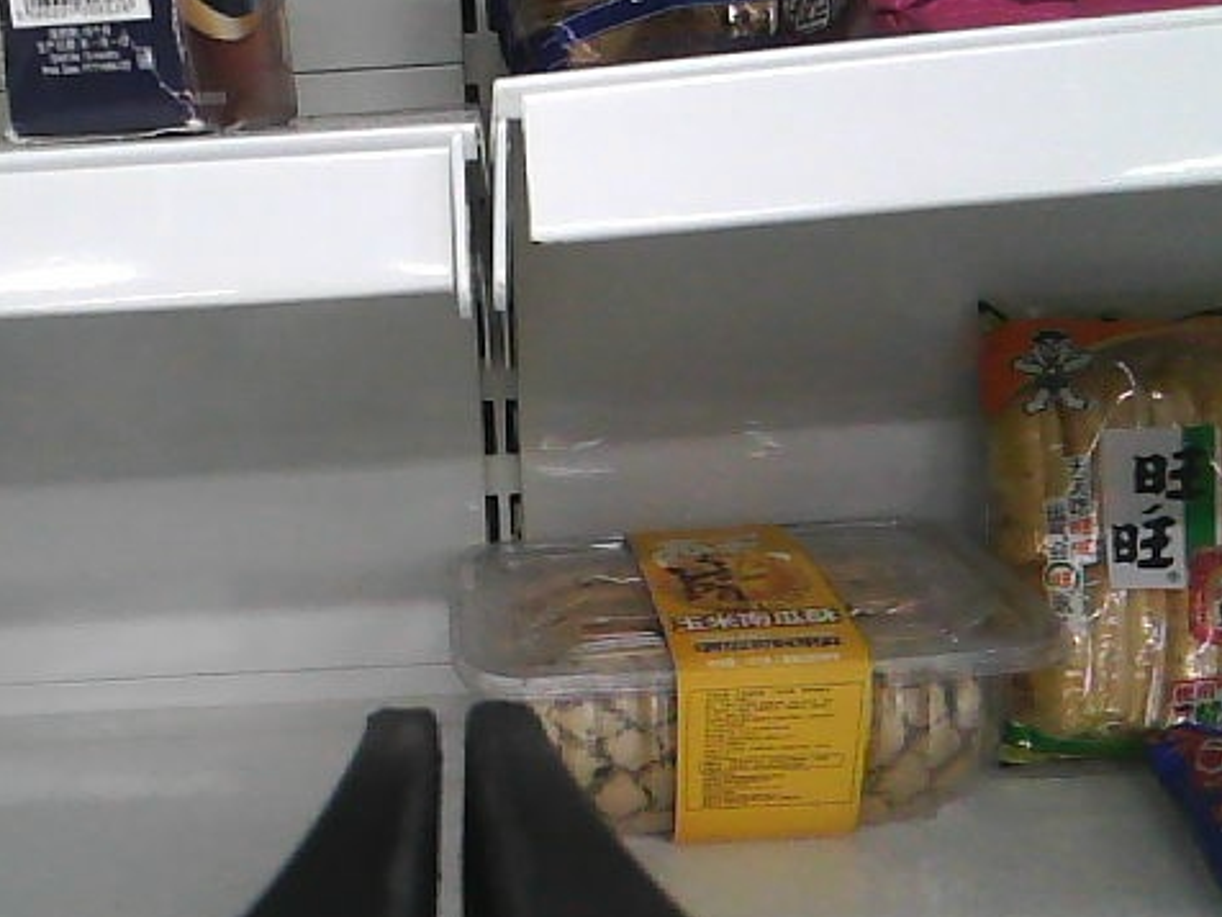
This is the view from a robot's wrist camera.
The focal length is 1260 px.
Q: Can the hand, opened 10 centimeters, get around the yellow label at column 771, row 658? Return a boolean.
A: true
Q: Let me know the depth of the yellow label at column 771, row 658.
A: 47.9 centimeters
